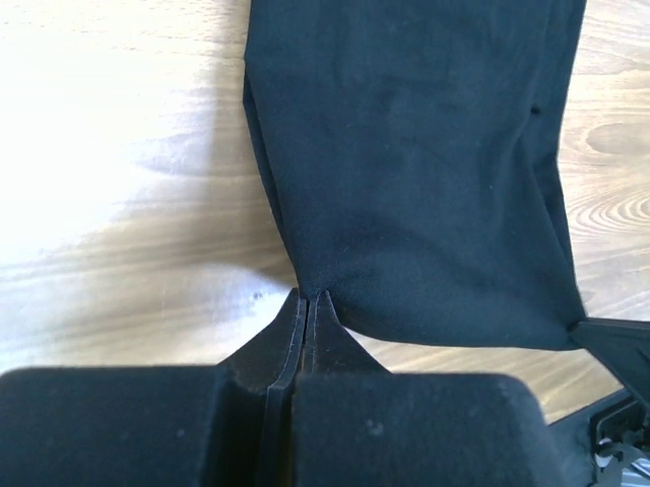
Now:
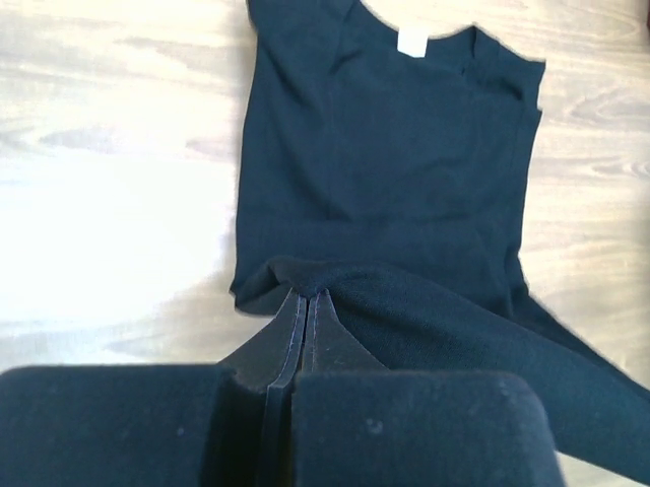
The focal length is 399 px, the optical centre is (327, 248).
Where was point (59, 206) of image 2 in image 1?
out of view
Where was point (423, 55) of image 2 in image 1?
out of view
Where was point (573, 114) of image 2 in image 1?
out of view
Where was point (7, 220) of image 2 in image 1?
out of view
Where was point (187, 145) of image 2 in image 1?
out of view
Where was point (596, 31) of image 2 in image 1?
out of view
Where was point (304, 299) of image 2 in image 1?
on the gripper
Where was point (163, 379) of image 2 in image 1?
on the gripper
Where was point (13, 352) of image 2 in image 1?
out of view
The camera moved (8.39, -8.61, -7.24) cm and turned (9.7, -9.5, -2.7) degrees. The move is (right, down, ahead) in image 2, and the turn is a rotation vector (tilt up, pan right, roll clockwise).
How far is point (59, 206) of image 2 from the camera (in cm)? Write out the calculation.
In image 1: out of view, so can't triangulate
Estimated depth: about 27.0 cm
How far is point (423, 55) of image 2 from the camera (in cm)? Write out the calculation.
In image 1: out of view, so can't triangulate
Estimated depth: about 36.1 cm
